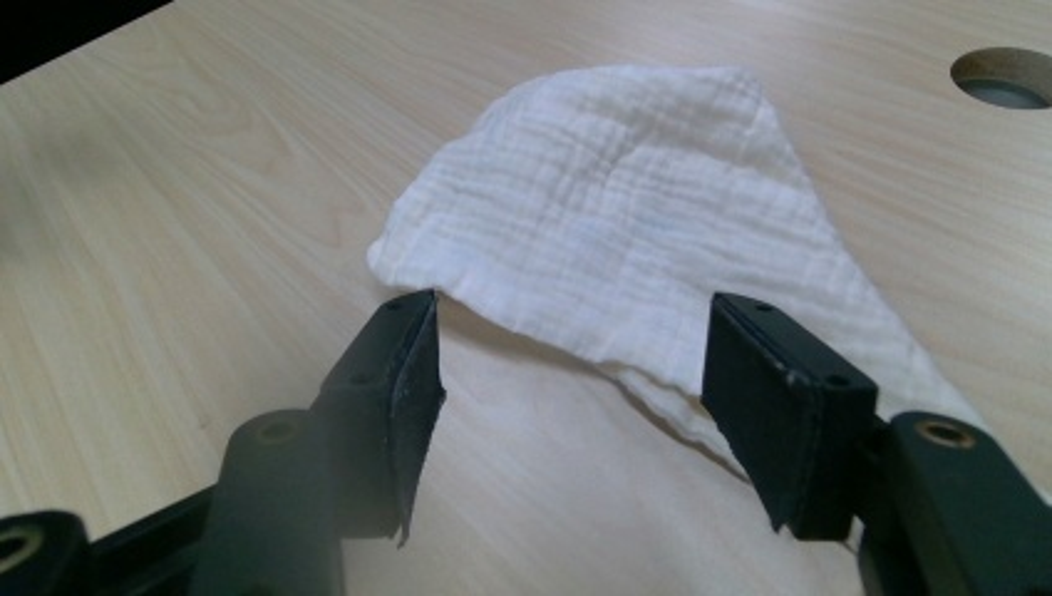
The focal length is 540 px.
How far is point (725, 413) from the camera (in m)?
0.096
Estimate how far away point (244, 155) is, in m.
0.310
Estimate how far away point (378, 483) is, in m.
0.072
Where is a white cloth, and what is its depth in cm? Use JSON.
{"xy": [619, 202], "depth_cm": 21.9}
